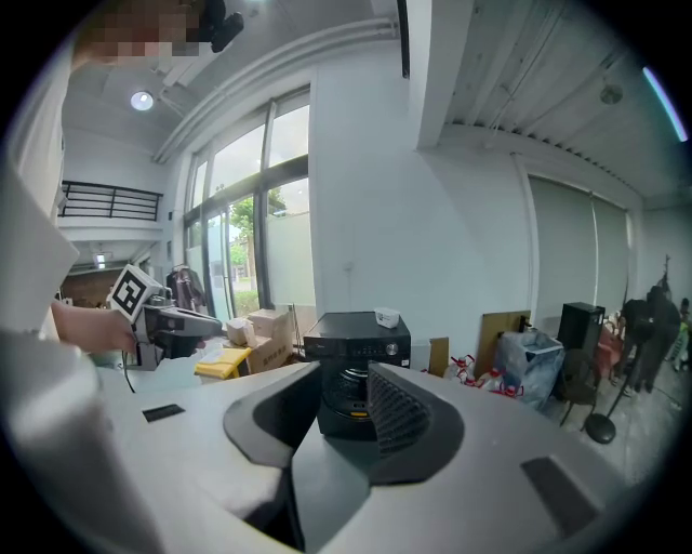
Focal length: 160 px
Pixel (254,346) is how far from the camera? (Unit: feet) The camera is 5.0 feet from pixel (254,346).
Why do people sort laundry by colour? It helps keep dyes from dark clothes from staining lighter ones.
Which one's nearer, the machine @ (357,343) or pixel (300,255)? The machine @ (357,343).
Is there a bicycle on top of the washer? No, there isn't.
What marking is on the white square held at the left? It has a black-and-white blocky square marker pattern.
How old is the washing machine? I can't tell its age from the photo.
